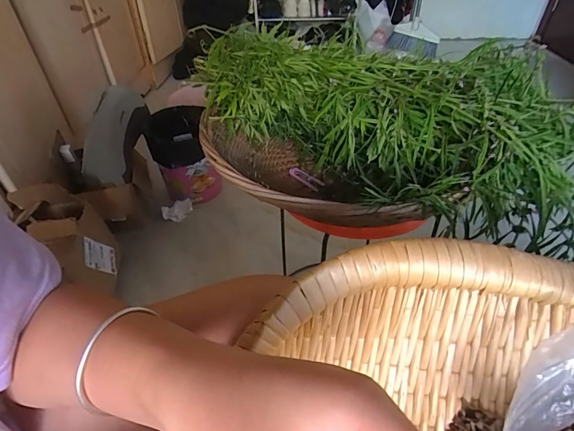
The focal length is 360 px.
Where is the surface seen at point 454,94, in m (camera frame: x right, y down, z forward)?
(0.234, -0.169, 0.510)

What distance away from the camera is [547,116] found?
0.49 meters

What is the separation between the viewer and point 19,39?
102.8 centimetres

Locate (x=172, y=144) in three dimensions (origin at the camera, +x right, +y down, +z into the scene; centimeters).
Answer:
(-35.2, -21.8, 112.6)

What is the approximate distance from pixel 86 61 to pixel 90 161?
523 mm

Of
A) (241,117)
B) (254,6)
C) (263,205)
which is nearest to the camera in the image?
(241,117)

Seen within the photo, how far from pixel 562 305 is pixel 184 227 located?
3.645 ft

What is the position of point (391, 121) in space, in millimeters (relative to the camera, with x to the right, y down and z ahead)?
(153, -137, 533)

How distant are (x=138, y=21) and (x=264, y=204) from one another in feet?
4.10

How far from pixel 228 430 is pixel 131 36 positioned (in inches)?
77.28

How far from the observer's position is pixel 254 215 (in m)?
1.20

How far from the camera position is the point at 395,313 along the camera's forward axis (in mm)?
266

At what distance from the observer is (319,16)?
223.5 centimetres

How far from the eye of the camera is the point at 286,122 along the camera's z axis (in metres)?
0.66

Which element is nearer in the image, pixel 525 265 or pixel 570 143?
pixel 525 265

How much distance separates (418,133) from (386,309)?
343mm

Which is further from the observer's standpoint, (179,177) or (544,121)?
(179,177)

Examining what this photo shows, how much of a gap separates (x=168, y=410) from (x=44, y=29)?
1.48 metres

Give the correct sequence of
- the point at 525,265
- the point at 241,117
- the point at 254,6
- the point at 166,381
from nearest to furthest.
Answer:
the point at 166,381 → the point at 525,265 → the point at 241,117 → the point at 254,6

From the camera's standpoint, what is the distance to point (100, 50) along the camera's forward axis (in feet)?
4.81

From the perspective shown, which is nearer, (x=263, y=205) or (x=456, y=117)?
(x=456, y=117)

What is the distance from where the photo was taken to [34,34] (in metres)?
1.19

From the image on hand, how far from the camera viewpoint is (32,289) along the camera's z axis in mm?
283
